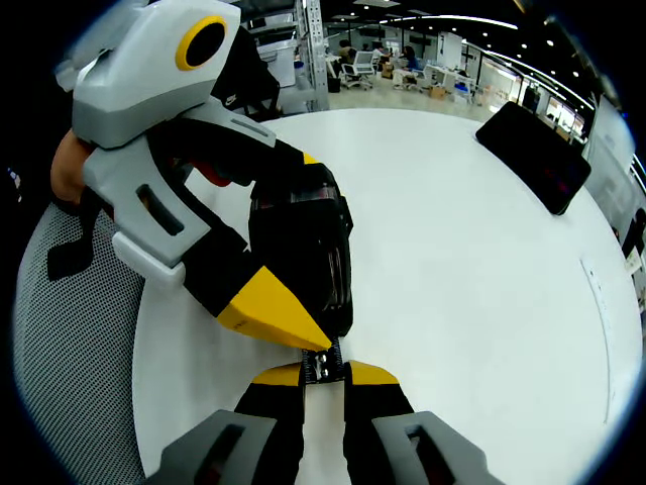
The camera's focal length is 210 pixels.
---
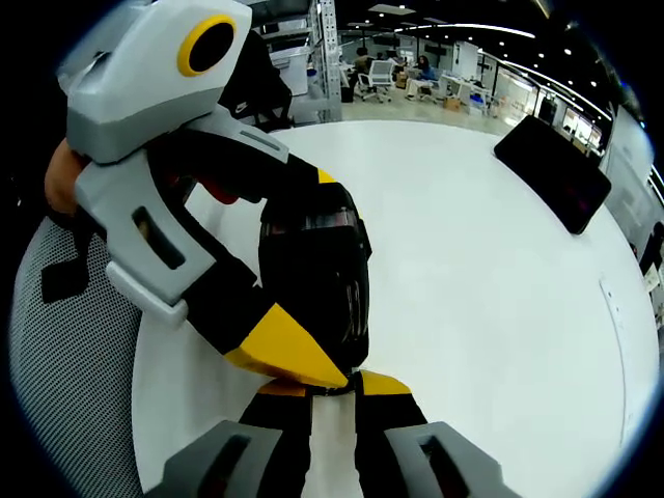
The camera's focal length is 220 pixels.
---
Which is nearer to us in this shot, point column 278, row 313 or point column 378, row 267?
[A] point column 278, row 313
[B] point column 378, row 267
[A]
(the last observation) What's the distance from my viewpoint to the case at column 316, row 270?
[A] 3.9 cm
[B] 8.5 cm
[B]
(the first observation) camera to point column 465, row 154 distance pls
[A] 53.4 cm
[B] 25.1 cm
[B]
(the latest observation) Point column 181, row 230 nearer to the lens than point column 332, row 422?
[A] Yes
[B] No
[A]
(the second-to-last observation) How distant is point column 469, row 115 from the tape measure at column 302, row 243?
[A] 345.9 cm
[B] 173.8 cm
[A]
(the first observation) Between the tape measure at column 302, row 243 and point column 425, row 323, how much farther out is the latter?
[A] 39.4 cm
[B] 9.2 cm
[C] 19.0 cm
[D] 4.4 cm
[D]
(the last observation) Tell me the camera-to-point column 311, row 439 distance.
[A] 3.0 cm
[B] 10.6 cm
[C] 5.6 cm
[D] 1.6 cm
[B]
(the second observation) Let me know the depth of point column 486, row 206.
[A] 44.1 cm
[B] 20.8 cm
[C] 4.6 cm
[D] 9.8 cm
[B]
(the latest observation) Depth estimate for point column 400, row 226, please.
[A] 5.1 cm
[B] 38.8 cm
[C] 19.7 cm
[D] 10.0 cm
[C]
